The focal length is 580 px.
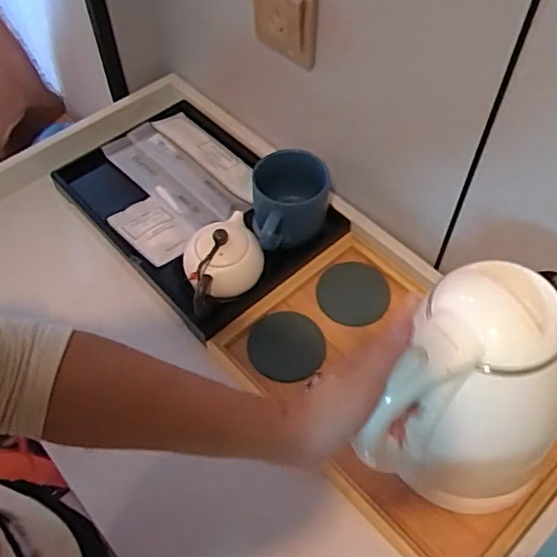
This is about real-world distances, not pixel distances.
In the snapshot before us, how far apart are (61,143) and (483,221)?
538 millimetres

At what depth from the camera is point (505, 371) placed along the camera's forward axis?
39.1cm

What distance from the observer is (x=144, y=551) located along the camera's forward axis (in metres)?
0.528

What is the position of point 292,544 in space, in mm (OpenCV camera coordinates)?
(13, 242, 531)

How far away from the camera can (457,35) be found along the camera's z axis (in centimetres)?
48.1

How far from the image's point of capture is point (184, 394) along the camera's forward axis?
37.7cm

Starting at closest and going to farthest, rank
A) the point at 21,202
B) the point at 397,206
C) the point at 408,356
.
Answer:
the point at 408,356 → the point at 397,206 → the point at 21,202

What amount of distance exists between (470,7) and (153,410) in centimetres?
38.4

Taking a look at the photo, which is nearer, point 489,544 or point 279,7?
point 489,544

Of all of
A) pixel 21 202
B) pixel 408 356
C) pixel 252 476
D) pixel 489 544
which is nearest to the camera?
pixel 408 356

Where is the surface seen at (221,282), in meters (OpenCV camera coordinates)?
(-0.059, 0.005, 0.600)

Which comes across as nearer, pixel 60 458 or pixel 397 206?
pixel 60 458

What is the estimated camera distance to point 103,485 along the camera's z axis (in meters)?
0.555

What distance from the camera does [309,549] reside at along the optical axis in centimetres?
52.6

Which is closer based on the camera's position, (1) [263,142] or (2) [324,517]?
(2) [324,517]

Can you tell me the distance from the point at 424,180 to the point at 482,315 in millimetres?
241

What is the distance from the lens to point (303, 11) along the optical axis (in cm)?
56.4

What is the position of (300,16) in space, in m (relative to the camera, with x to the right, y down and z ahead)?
(0.021, -0.260, 0.571)

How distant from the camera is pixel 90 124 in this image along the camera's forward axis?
2.538ft

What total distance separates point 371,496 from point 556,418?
0.575ft

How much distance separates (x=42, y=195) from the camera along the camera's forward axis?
753mm

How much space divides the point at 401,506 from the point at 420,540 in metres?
0.031

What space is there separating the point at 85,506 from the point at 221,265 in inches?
10.28
